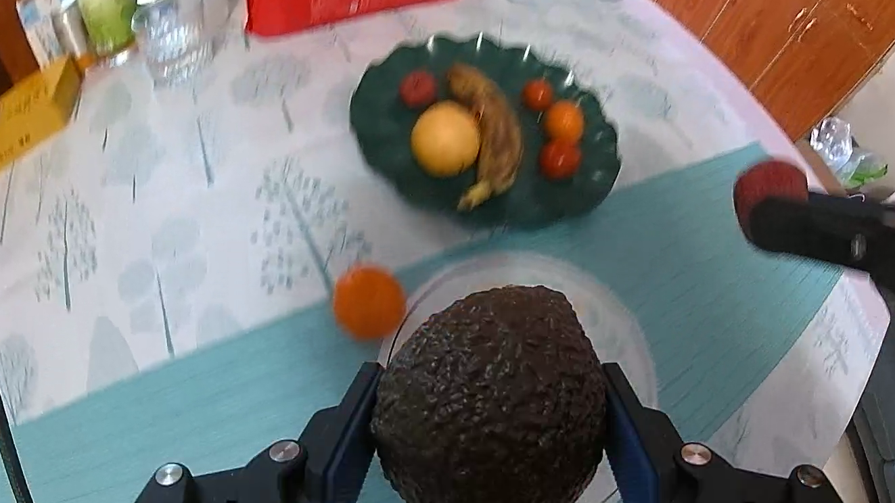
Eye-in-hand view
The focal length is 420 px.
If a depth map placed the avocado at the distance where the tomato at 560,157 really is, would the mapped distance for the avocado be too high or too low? Too high.
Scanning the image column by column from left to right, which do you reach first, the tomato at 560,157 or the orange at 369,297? The orange.
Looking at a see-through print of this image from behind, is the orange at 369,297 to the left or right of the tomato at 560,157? Right.
